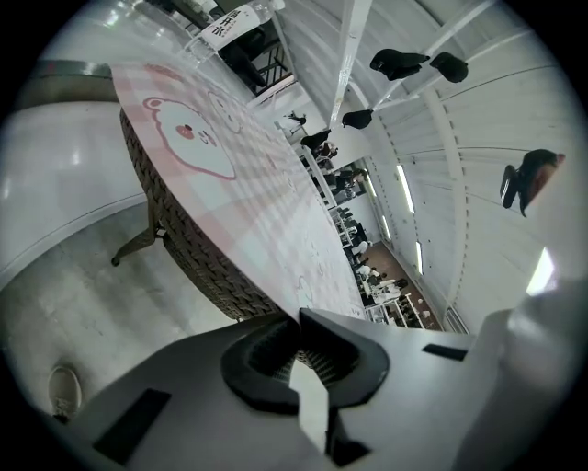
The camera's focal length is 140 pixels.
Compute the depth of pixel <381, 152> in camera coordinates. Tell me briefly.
About 3.06 metres.
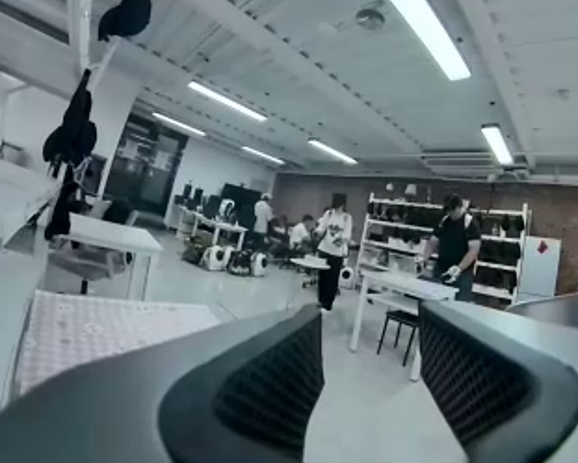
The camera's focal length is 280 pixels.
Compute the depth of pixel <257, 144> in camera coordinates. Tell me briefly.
About 4.78 metres.
